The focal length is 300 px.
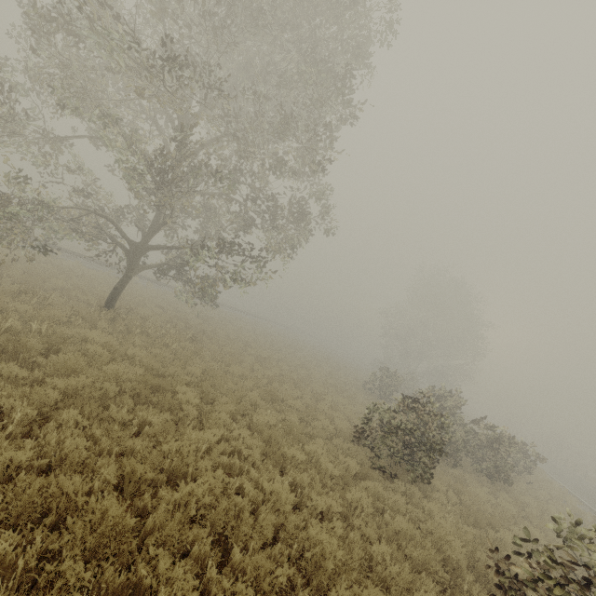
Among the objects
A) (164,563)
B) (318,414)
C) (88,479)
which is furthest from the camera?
(318,414)

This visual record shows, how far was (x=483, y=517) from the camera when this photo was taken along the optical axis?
9.40m

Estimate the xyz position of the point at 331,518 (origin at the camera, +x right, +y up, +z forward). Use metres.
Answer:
(0.72, -4.79, 6.48)

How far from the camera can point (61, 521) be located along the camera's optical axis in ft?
12.8

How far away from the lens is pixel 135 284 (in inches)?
1054

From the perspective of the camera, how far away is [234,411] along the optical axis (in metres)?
8.74

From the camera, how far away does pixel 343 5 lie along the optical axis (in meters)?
10.4

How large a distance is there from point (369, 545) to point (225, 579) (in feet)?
11.2

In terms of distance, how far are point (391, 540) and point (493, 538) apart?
364 cm

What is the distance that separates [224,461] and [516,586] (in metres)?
5.80

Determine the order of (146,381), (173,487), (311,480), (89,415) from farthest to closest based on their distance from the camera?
(146,381)
(311,480)
(89,415)
(173,487)

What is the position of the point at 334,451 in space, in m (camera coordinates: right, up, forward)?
(1.17, -4.88, 9.49)

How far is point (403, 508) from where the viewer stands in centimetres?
776

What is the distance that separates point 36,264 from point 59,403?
1630 centimetres

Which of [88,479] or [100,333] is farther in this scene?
[100,333]

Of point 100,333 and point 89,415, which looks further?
point 100,333

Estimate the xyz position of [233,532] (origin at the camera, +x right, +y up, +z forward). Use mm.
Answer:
(-993, -3592, 4570)

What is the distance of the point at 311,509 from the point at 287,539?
1.36 m

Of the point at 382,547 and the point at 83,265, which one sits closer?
the point at 382,547

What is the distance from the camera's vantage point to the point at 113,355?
9.15m

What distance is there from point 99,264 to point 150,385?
23.1m
